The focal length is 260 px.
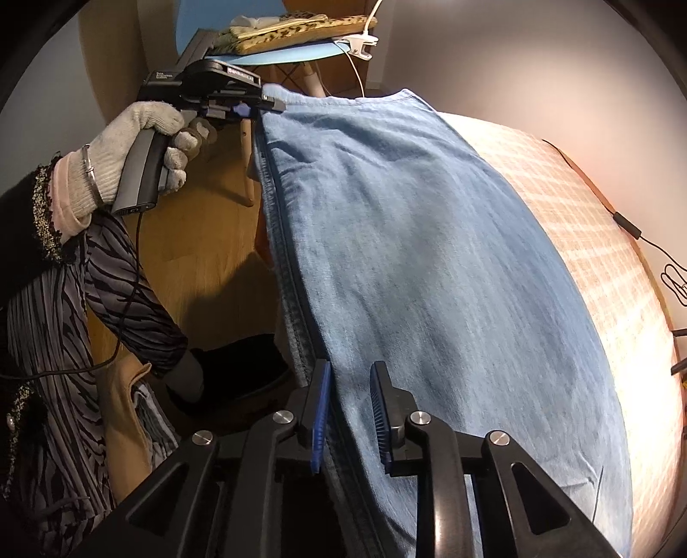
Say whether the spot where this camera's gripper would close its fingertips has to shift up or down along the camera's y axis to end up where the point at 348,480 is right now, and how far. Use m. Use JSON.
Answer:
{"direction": "down", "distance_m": 0.056}

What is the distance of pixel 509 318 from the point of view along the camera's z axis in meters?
0.152

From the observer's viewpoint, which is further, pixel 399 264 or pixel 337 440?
pixel 399 264

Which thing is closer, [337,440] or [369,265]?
[337,440]

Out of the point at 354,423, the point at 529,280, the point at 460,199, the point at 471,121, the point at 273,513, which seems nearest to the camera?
the point at 273,513

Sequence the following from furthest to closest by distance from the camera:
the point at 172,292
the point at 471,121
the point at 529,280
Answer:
the point at 172,292, the point at 471,121, the point at 529,280

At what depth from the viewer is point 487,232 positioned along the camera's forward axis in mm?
185

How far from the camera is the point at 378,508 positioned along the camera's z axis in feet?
0.316

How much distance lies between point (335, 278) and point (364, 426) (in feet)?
0.285

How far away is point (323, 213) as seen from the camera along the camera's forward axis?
0.607 feet

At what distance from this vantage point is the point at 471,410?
12.8 centimetres

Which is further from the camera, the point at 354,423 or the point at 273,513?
the point at 354,423

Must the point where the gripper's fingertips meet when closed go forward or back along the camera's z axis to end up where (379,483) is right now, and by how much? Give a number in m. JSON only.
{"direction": "back", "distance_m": 0.026}

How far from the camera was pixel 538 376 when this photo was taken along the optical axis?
130 millimetres

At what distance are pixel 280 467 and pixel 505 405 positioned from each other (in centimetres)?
13.4

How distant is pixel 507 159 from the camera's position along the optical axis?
282 mm

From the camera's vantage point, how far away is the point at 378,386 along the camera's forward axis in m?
0.098

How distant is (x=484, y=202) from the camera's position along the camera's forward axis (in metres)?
0.200

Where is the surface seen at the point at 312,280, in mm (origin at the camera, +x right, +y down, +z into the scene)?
(-20, -9, 156)

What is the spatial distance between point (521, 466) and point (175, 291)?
2.243ft

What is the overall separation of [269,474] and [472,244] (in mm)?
190

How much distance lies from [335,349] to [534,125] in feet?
2.492

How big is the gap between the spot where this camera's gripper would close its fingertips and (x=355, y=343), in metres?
0.017

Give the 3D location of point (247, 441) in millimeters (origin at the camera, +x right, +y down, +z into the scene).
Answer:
(-28, 42, 64)

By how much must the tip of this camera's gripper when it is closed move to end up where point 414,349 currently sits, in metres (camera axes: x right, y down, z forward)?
(0.037, -0.007, 0.014)

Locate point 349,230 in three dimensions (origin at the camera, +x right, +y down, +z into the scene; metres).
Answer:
(0.002, -0.047, 0.181)

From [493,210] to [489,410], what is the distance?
6.45 inches
